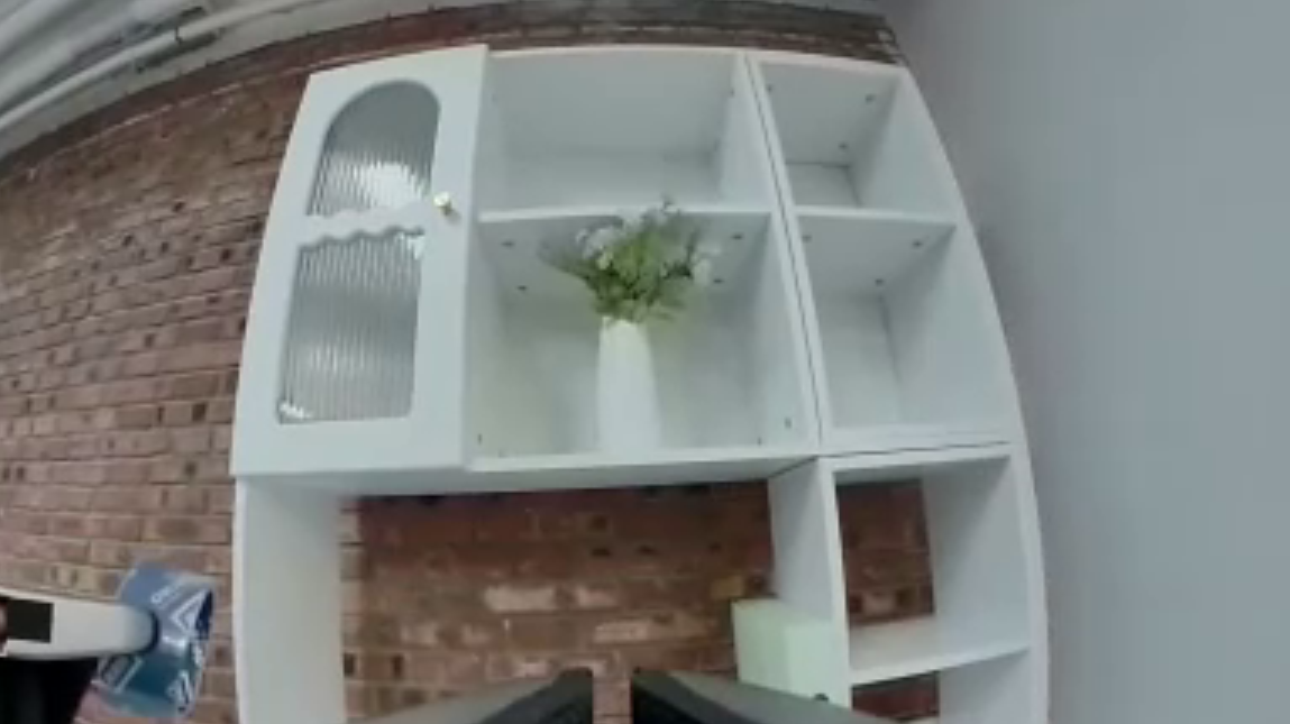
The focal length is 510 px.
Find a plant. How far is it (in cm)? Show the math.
Position in the image: (641, 264)
Edge pixels: (590, 296), (696, 231)
Size in pixels = √((696 - 590)² + (296 - 231)²) = 124 px
Actual size ≈ 16.0 cm
Distance = focal length × actual size / size in pixels = 510 × 16.0 / 124 = 65.8 cm
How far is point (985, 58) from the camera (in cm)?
84.5
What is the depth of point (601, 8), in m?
1.159
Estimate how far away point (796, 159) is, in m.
0.931
